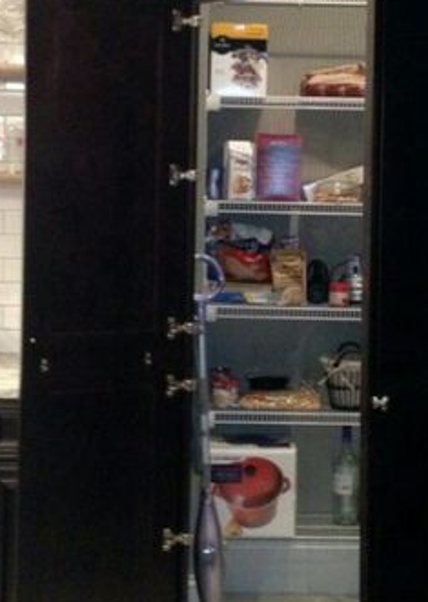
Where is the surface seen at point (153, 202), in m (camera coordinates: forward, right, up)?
(2.99, -0.16, 0.26)

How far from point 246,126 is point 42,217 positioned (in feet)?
4.15

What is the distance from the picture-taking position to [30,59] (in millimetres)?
2830

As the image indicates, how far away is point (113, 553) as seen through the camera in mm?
3050

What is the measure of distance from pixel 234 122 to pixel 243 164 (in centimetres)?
29

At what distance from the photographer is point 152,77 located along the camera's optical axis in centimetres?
295

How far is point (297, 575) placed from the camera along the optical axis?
4.04m

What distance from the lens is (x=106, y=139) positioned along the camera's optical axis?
2.92 m

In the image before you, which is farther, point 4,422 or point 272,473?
point 272,473

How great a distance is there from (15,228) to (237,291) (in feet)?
2.49

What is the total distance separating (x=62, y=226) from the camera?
290cm

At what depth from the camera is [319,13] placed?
3915 millimetres

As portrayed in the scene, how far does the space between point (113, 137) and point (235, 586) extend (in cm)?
183

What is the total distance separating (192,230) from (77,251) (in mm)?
325

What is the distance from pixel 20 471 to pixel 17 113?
132 centimetres

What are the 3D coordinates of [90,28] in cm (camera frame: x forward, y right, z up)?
(287, -31, 69)

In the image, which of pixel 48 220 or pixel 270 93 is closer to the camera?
pixel 48 220

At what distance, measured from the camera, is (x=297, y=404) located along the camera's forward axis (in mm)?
3786

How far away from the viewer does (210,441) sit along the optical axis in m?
3.83

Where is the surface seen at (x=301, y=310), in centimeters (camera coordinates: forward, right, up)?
(372, 28, -3)

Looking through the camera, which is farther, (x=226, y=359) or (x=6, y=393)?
(x=226, y=359)
